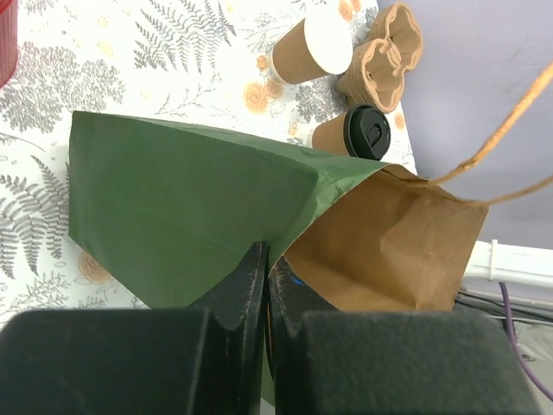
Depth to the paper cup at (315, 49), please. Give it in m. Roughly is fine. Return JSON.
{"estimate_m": 0.42}
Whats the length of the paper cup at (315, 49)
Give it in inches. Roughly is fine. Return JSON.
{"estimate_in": 4}
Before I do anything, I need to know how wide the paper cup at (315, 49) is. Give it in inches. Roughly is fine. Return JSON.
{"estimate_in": 3}
